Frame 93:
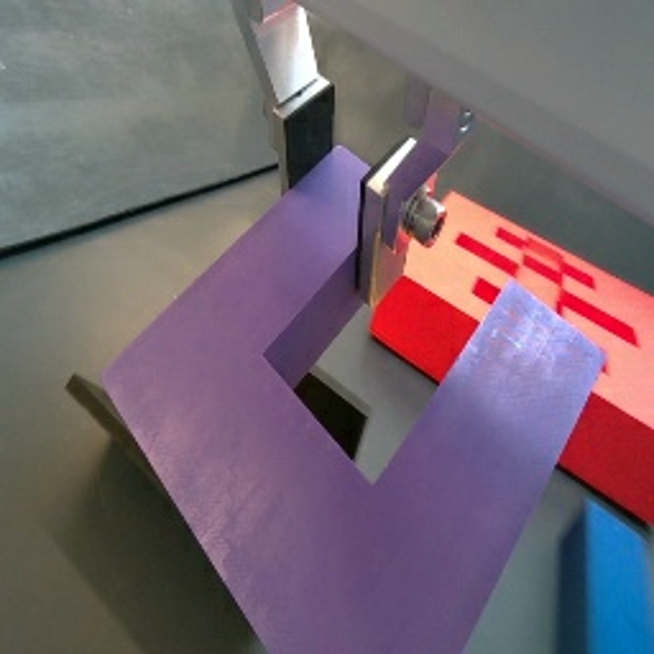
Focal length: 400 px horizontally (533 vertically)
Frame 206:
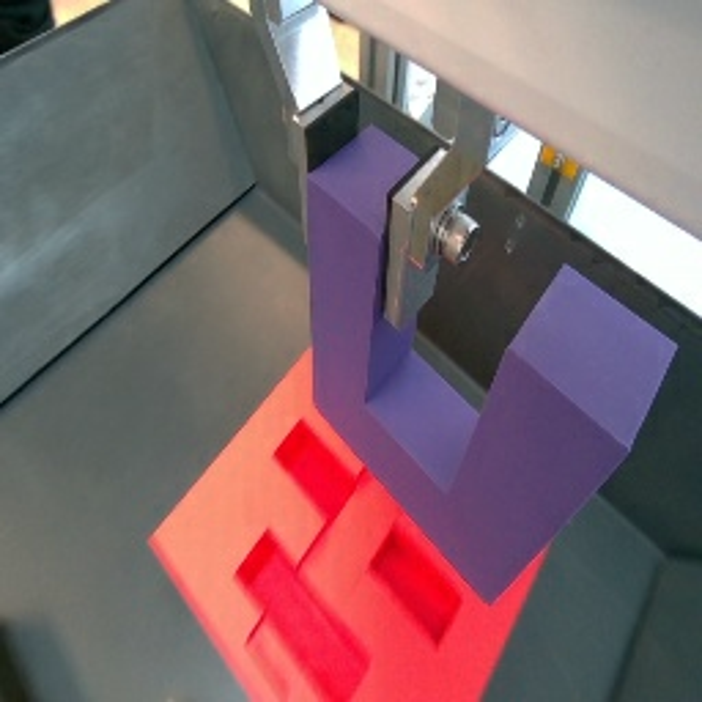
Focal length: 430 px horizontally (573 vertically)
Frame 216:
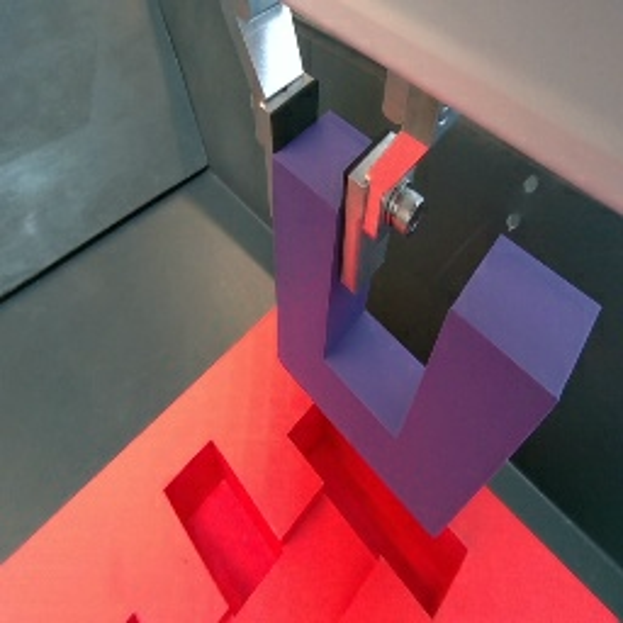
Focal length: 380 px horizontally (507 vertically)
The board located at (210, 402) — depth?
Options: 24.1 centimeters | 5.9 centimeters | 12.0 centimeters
24.1 centimeters

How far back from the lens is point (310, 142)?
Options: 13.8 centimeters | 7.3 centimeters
13.8 centimeters

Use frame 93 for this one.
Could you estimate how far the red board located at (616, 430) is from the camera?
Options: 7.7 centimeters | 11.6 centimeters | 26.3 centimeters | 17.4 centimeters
26.3 centimeters

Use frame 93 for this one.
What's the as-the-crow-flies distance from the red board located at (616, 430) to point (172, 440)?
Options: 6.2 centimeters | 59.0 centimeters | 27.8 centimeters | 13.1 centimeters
27.8 centimeters

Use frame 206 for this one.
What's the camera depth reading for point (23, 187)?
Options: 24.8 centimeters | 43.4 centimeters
43.4 centimeters

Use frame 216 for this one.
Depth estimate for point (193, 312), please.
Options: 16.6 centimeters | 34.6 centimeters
34.6 centimeters

